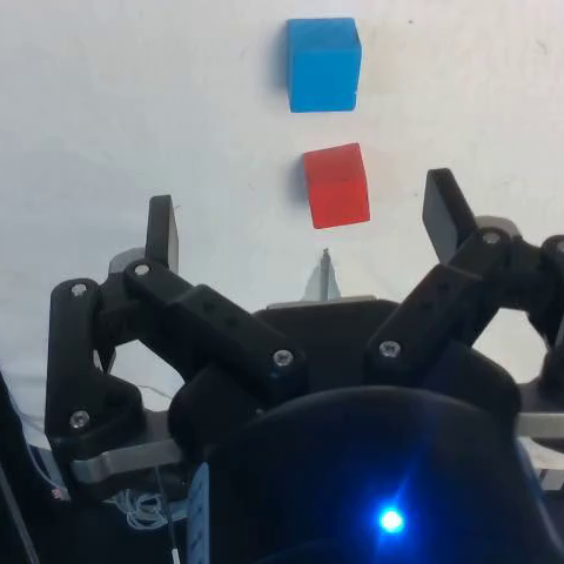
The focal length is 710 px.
In image coordinates where y increases downward, which object has the smaller y value: the blue cube at (x=323, y=46) or the red cube at (x=336, y=179)?
Answer:
the blue cube
If a level laser beam moves upward across the image from its bottom, which of the blue cube at (x=323, y=46) or the red cube at (x=336, y=179) does it cross first?
Answer:
the red cube
